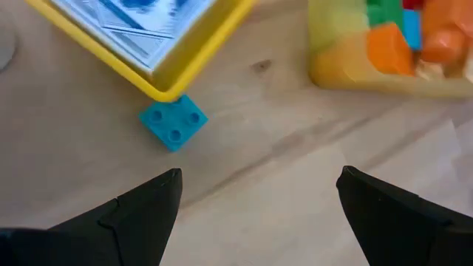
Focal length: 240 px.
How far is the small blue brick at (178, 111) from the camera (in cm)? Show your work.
Actual size ≈ 3.2 cm
Edges: (155, 135), (191, 99)
Size in the image = √((191 - 155)² + (135 - 99)²) = 51 px
Depth = focal length · actual size / size in the image = 240 · 3.2 / 51 = 15.1 cm
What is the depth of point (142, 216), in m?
0.07
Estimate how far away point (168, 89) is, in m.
0.12
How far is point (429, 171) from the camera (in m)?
0.25
